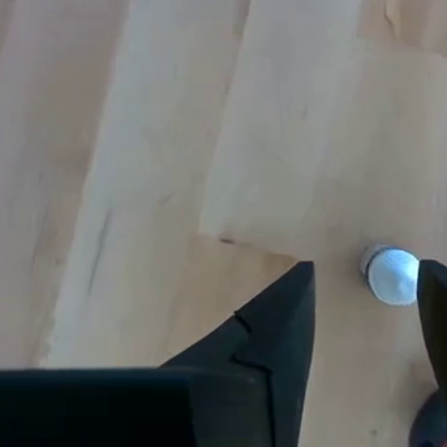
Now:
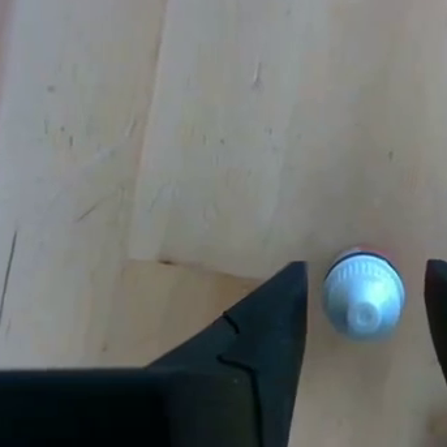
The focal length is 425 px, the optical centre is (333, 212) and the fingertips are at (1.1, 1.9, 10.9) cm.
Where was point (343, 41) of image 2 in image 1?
[369, 89]
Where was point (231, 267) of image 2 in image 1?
[275, 248]
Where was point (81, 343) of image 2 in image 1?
[157, 299]
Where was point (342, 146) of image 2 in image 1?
[362, 164]
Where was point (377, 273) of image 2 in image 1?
[389, 260]
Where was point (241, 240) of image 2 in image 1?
[284, 226]
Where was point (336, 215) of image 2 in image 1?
[355, 213]
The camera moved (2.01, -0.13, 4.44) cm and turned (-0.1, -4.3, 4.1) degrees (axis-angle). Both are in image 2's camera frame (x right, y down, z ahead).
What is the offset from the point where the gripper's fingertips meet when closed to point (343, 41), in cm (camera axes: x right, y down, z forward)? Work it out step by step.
In image 1: (369, 89)
Lens distortion: small
Corrected for the turn = (369, 89) rotated by (0.1, 4.3, -4.1) degrees = (392, 84)
Shift in x = 392 - 343 = 49 px
Pixels from centre = 392 - 333 = 59 px
Depth = (focal length × move right - pixels from centre × move ahead) / shift = (425 × 2.01 - 59 × 4.44) / 49 = (854.25 - 261.96) / 49 = 592.29 / 49 = 12.1 cm
Right of the camera = (x - centre x) × depth / focal length = (343 - 333) × 12.1 / 425 = 0.3 cm
Down from the camera = (y - centre y) × depth / focal length = (41 - 212) × 12.1 / 425 = -4.9 cm
Offset = (right, down, depth) - fingertips = (0.3, -4.9, 12.1) - (1.1, 1.9, 10.9) = (-0.8, -6.8, 1.2) cm
Would closing now pinch that exact spot? no
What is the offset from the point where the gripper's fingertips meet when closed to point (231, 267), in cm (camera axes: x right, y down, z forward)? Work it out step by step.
In image 1: (275, 248)
Lens distortion: small
Corrected for the turn = (275, 248) rotated by (0.1, 4.3, -4.1) degrees = (310, 250)
Shift in x = 310 - 231 = 79 px
Pixels from centre = 310 - 333 = -23 px
Depth = (focal length × move right - pixels from centre × move ahead) / shift = (425 × 2.01 - (-23) × 4.44) / 79 = (854.25 - (-102.12)) / 79 = 956.37 / 79 = 12.1 cm
Right of the camera = (x - centre x) × depth / focal length = (231 - 333) × 12.1 / 425 = -2.9 cm
Down from the camera = (y - centre y) × depth / focal length = (267 - 212) × 12.1 / 425 = 1.6 cm
Offset = (right, down, depth) - fingertips = (-2.9, 1.6, 12.1) - (1.1, 1.9, 10.9) = (-4.0, -0.3, 1.2) cm
Would closing now pinch that exact spot? maybe
